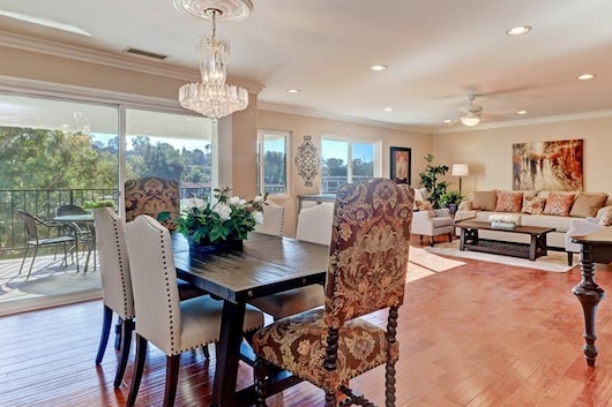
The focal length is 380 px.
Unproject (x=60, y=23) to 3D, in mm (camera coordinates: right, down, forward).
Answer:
(-1920, -1413, 2978)

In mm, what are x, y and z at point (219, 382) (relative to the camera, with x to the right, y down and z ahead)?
(-386, 803, 1755)

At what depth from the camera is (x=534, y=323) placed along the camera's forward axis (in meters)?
3.13

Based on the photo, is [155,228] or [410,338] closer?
[155,228]

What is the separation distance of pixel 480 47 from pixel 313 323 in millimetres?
3066

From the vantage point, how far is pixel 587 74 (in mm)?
4327

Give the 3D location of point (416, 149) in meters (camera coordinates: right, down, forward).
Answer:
(2.67, -1.32, 9.17)

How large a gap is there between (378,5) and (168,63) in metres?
2.43

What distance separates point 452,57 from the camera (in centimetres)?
373

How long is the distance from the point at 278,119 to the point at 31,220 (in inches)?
153

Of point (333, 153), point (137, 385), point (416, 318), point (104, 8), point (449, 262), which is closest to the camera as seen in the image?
point (137, 385)

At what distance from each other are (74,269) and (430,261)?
442 cm

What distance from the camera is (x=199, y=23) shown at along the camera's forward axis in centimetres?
296

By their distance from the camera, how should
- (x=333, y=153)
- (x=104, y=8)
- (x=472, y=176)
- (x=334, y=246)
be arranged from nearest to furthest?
(x=334, y=246) < (x=104, y=8) < (x=333, y=153) < (x=472, y=176)

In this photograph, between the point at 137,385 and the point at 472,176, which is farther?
the point at 472,176

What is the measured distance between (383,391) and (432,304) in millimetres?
1610

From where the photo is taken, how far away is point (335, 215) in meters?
1.43

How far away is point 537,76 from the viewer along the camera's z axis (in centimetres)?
443

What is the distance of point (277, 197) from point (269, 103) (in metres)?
1.58

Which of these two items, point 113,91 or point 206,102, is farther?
point 113,91

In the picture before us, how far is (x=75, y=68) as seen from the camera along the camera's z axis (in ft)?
11.8

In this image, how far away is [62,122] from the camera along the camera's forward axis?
146 inches

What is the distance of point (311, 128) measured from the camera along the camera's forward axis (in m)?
6.95
